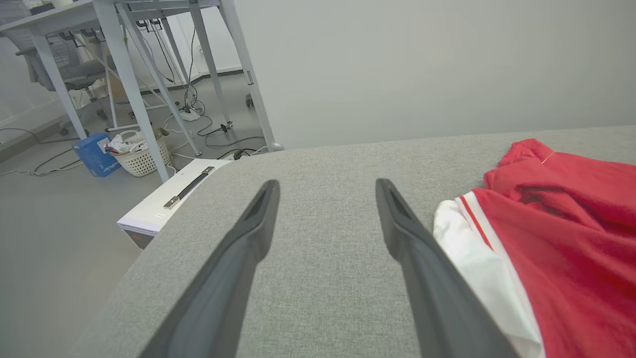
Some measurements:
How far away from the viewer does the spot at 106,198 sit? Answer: I'd say 1192 millimetres.
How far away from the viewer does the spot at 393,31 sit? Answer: I'd say 503 millimetres.
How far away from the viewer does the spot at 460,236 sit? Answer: I'd say 213 millimetres.
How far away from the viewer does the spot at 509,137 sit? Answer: I'd say 369 millimetres.
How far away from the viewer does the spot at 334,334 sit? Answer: I'd say 186 millimetres.
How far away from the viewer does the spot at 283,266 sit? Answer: I'd say 243 millimetres.
